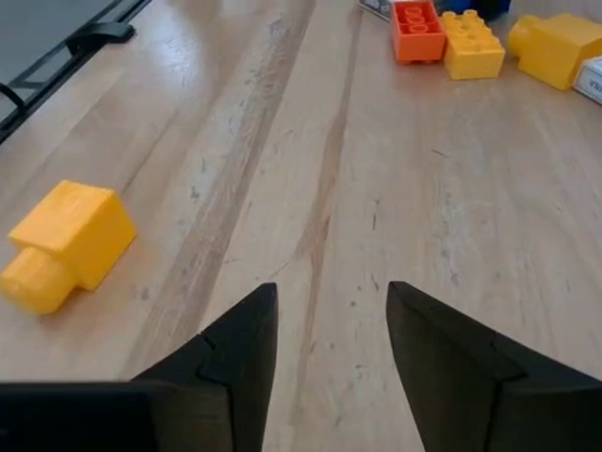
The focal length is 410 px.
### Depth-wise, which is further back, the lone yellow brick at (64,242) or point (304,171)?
Point (304,171) is farther.

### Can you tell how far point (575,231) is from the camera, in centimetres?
Estimated at 19.4 centimetres.

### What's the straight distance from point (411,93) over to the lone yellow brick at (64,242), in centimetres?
About 23.1 centimetres.

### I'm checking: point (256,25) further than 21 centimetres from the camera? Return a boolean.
True

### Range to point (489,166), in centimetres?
The camera is 22.8 centimetres from point (489,166).

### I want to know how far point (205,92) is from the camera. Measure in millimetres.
It's about 300 millimetres away.

